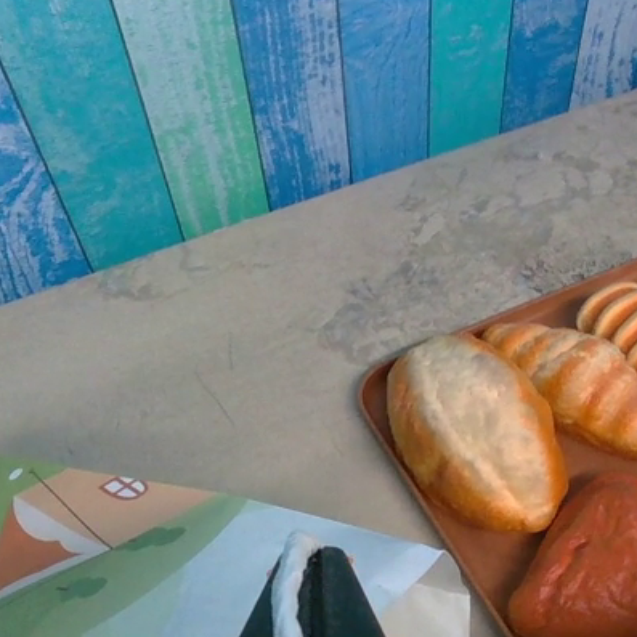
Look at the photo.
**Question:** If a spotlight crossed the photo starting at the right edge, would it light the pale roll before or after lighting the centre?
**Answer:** Before.

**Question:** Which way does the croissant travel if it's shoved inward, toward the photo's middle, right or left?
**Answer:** Left.

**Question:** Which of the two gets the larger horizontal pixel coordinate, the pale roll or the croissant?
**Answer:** The croissant.

